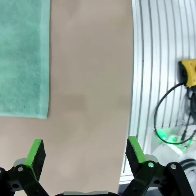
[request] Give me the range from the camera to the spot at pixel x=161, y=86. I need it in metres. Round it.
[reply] about 0.43 metres
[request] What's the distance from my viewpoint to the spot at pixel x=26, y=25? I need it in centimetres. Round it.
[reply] about 23 centimetres
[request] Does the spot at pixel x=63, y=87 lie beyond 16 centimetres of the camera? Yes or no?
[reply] yes
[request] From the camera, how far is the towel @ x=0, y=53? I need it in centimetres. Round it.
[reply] about 23 centimetres
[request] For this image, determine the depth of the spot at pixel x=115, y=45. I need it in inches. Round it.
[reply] about 10 inches
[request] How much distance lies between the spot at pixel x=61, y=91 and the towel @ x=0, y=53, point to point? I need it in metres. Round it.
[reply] about 0.14 metres
